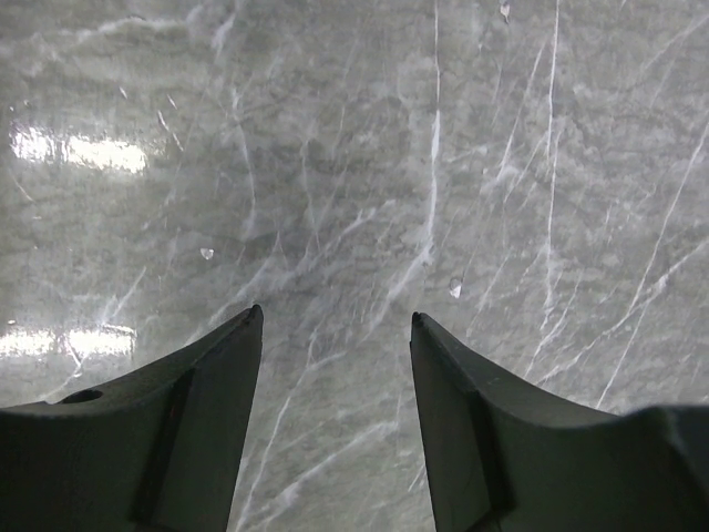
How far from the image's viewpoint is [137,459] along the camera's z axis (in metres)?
0.067

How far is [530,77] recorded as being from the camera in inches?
12.08

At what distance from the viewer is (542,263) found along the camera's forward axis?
0.346 metres

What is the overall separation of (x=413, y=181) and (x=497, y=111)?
0.081 meters

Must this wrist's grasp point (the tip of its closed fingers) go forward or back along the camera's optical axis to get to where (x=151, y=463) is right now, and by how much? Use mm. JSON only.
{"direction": "back", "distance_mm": 78}

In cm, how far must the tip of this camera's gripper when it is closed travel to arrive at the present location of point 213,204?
13.3

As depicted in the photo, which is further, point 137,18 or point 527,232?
point 527,232

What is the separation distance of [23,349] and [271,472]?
0.168m

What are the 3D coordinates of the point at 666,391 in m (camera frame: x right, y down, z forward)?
(0.326, 0.128, 0.446)

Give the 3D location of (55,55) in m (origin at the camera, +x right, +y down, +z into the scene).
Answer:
(-0.143, -0.102, 0.206)

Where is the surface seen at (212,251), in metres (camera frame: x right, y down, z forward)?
(-0.082, -0.010, 0.251)

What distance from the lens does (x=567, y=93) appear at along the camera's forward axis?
0.322m

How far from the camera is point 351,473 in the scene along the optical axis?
0.321 meters

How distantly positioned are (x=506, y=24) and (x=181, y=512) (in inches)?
12.90

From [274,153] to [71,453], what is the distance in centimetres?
22.0

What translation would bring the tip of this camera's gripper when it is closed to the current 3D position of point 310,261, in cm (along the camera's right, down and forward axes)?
(-2.1, -2.3, 12.5)

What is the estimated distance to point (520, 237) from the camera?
33.3 cm

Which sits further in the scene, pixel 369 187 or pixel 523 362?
pixel 523 362

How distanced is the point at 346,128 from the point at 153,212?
0.401ft

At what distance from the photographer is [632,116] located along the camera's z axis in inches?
13.80

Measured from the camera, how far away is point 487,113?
11.81 inches

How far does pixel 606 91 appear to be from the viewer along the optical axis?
0.335 meters

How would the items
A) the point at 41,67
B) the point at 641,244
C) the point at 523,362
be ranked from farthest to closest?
the point at 641,244 > the point at 523,362 > the point at 41,67

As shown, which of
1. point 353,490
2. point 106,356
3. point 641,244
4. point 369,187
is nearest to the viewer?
point 106,356

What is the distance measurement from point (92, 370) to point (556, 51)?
0.370m

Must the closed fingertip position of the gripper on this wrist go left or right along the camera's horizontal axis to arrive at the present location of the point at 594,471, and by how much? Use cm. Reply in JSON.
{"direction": "right", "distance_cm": 3.0}

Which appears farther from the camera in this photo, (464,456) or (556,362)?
(556,362)
